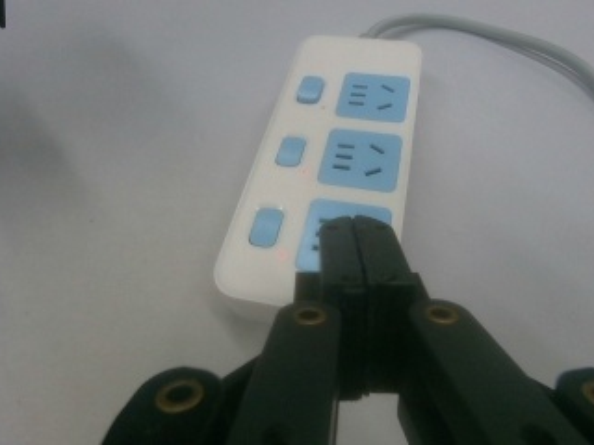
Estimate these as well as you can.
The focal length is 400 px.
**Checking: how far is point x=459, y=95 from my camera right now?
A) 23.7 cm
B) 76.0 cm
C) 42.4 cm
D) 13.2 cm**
A

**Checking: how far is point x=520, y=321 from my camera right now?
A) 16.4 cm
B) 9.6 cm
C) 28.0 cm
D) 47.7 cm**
A

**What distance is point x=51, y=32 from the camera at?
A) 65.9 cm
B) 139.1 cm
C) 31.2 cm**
C

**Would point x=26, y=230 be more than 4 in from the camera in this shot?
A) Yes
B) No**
A

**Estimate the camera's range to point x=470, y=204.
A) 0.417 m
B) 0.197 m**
B

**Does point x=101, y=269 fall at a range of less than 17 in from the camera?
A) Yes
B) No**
A

